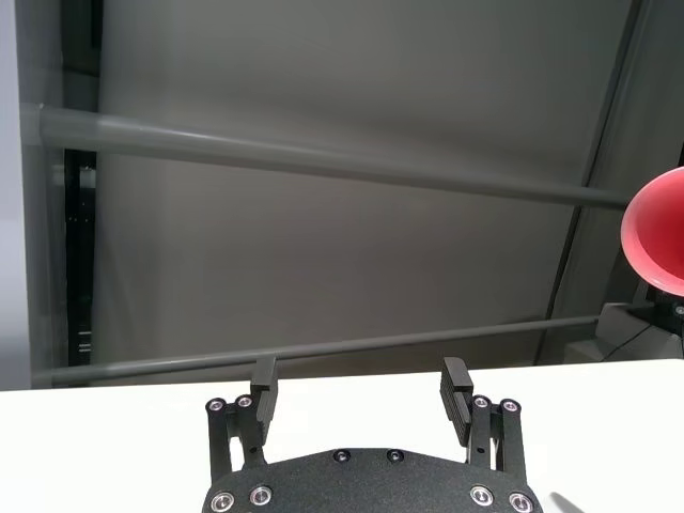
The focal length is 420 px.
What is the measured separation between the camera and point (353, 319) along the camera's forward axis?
1.04m

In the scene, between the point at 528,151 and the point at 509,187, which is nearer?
the point at 509,187

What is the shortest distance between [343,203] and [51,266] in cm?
54.9

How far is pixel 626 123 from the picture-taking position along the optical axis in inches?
48.44

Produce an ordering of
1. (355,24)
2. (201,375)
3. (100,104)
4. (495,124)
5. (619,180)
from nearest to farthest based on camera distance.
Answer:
(100,104), (355,24), (201,375), (495,124), (619,180)

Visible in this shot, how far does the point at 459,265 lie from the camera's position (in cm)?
112.8

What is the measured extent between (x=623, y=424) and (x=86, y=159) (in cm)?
87.8

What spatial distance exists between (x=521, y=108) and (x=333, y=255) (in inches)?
24.21

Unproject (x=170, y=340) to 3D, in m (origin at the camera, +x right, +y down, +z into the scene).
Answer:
(-0.352, 0.178, 0.877)

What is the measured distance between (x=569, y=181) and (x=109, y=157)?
118.2 centimetres

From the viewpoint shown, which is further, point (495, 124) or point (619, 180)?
point (619, 180)

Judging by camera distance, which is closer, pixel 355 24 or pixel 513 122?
pixel 355 24

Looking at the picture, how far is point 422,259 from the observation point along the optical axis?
41.92 inches

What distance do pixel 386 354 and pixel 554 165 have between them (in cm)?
70.7

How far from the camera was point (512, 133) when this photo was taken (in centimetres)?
107.1

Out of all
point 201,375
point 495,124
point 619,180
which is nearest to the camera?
point 201,375

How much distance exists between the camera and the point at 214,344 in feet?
3.01

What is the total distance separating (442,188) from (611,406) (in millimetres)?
429

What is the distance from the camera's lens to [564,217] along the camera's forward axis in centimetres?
124.9

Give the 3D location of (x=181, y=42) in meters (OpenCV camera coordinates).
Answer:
(-0.275, -0.375, 0.728)

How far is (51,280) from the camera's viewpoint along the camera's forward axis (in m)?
0.59

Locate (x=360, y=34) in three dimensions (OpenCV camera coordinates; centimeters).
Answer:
(4.5, -44.2, 83.2)

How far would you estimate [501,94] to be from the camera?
1.02 m
